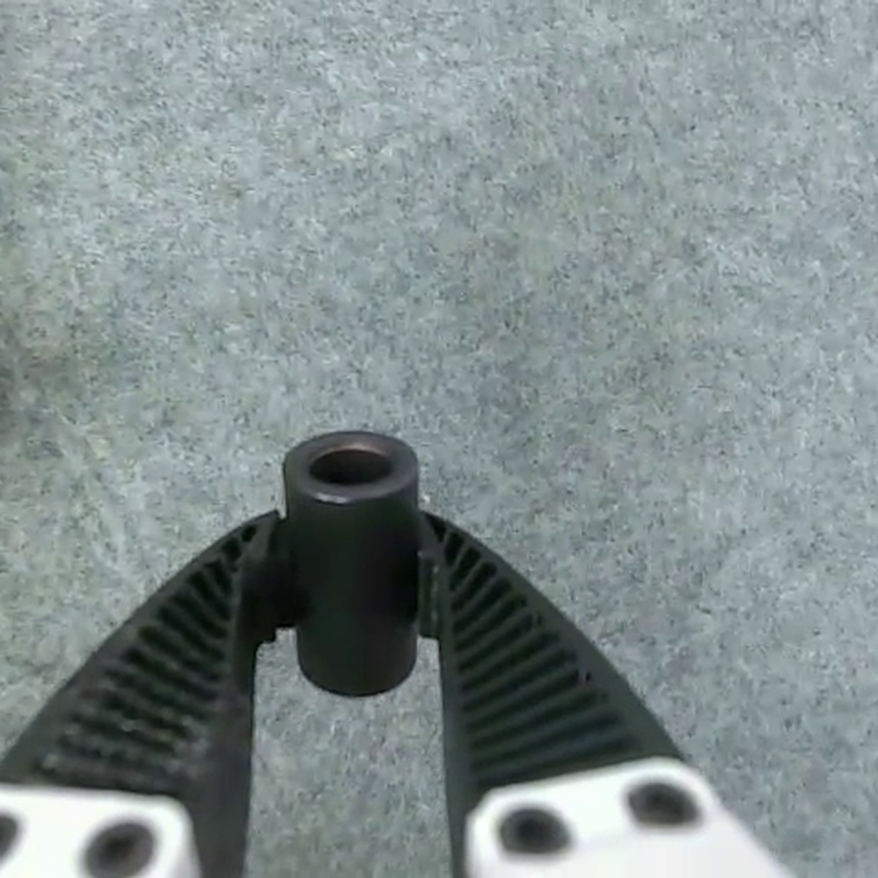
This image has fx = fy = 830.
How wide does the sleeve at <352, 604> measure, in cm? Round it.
About 2 cm, judging by the image.
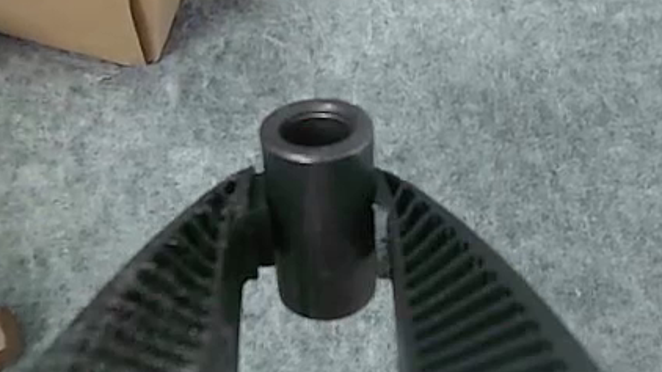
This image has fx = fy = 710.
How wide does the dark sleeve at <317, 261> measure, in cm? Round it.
About 2 cm, judging by the image.
